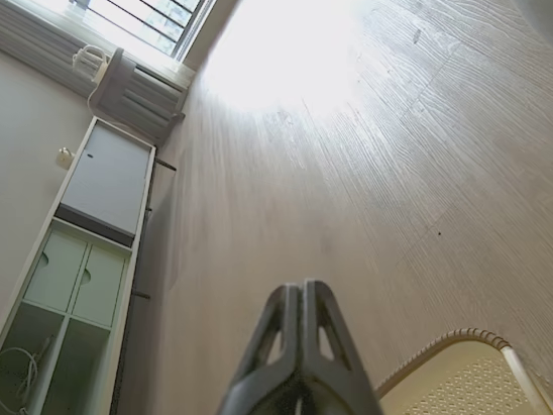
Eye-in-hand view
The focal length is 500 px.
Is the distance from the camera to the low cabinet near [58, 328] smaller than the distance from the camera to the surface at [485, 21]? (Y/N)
N
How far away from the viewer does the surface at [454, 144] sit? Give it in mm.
approximately 805 millimetres
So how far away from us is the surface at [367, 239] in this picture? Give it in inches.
approximately 35.8 inches
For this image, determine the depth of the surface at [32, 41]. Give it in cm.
approximately 318.8 centimetres
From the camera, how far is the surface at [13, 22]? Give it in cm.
approximately 313.2 centimetres
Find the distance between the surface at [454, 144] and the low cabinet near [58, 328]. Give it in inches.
approximately 50.6 inches
